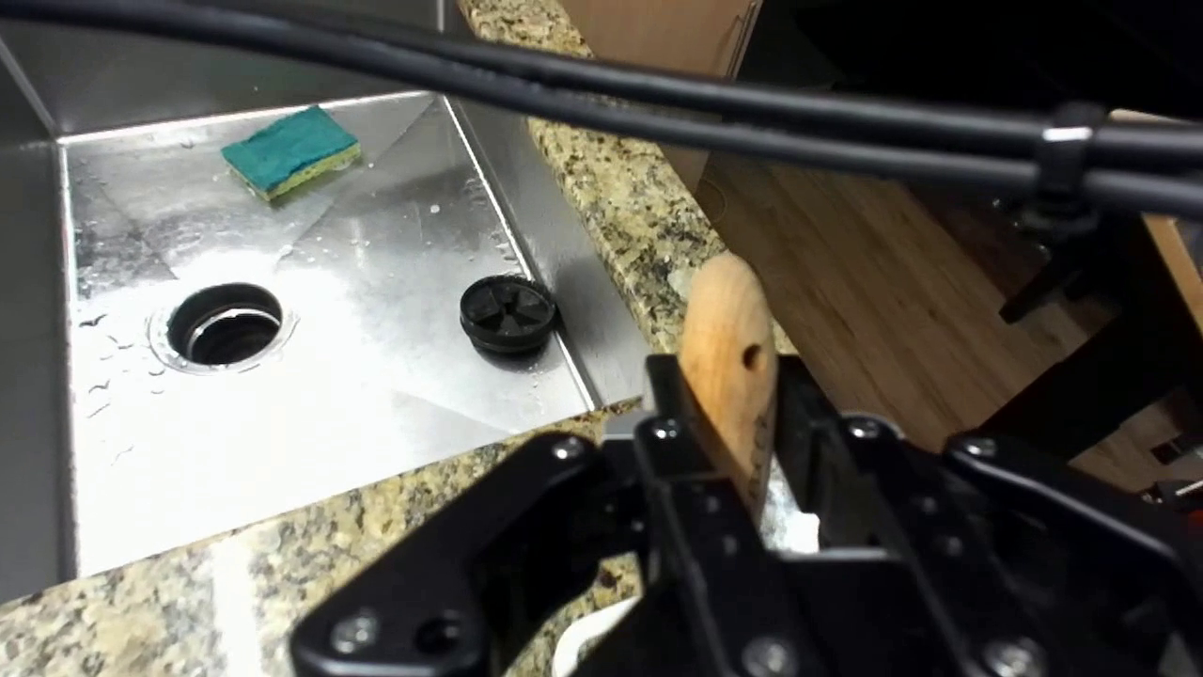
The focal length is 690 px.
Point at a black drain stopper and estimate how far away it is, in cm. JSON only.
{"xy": [507, 307], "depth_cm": 62.0}
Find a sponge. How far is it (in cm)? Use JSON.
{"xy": [303, 147], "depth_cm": 69.4}
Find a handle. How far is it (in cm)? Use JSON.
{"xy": [728, 354], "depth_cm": 15.5}
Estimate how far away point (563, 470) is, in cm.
11.7
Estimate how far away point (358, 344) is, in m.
0.61
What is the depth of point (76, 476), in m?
0.50
